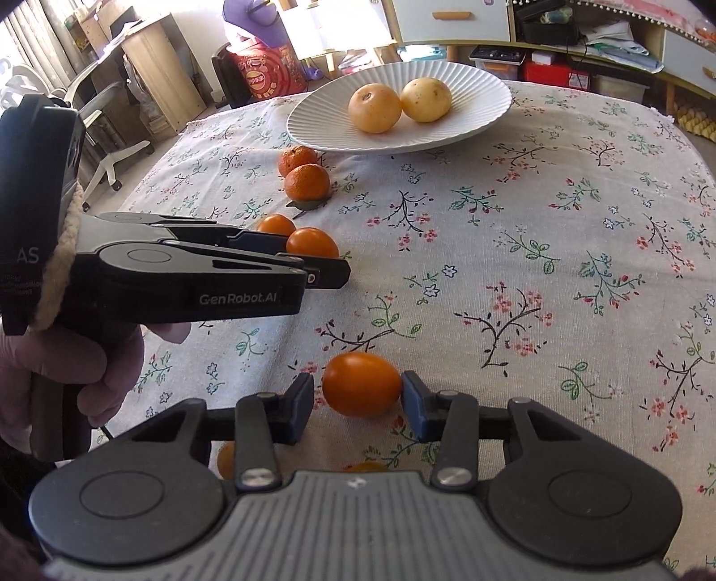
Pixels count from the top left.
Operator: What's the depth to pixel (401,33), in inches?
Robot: 32.3 inches.
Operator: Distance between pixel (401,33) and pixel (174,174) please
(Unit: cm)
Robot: 91.9 centimeters.
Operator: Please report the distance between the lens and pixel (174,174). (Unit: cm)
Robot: 39.5 centimeters.
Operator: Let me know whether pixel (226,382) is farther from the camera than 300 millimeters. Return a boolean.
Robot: False
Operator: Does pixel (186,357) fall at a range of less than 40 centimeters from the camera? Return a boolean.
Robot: True
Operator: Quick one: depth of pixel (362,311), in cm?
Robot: 19.7 centimeters.
